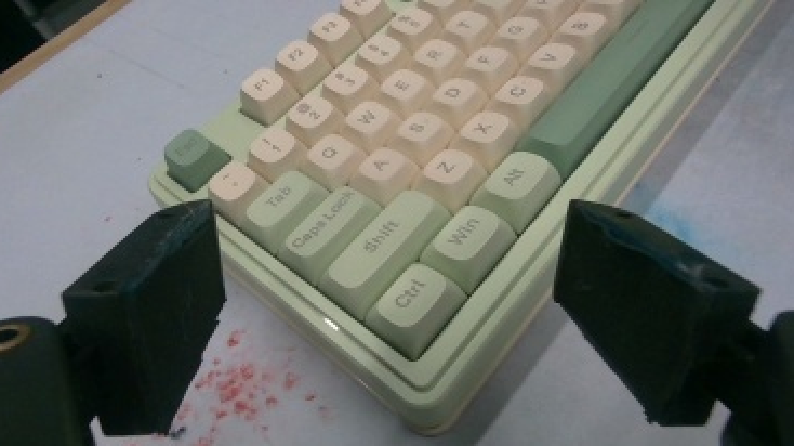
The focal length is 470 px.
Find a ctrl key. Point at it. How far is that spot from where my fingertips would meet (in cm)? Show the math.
Where the fingertips would meet: pixel (386, 240), depth ~ 10.8 cm
Ctrl key: pixel (418, 306), depth ~ 11.9 cm
Forward = object depth - fingertip depth = 11.9 - 10.8 = 1.1 cm
Right of the fingertips ~ 0.9 cm
Down from the fingertips ~ 1.6 cm
Distance = sqrt(forward**2 + right**2 + down**2) = sqrt(1.1**2 + 0.9**2 + 1.6**2) = 2.1 cm
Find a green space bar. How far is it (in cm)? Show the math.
Position in the image: (574, 124)
Edge pixels: (596, 59), (635, 93)
Apparent span = sqrt((635 - 596)**2 + (93 - 59)**2) = 52 px
Real span ~ 1.7 cm
Depth = focal length * real span / apparent span = 470 * 1.7 / 52 = 15.4 cm
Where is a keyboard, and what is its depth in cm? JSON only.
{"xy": [401, 152], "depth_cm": 15.2}
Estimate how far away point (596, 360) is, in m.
0.128
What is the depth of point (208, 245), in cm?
10.0
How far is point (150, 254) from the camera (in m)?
0.081
